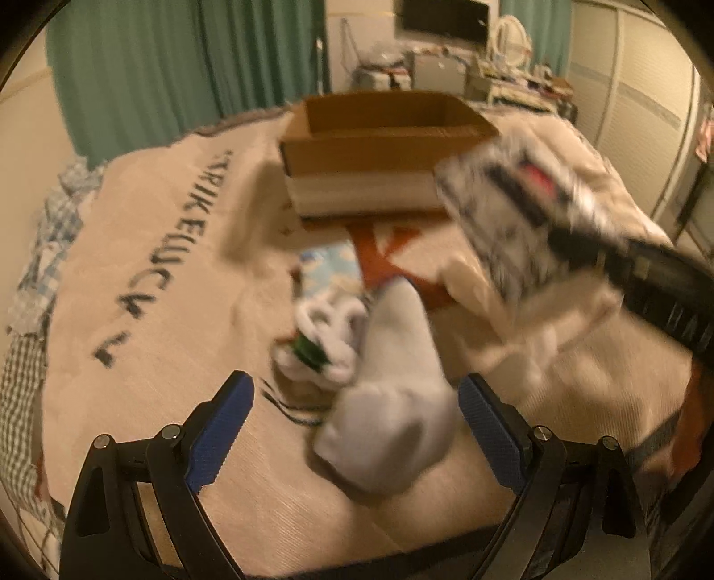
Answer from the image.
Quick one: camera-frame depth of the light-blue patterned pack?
244 millimeters
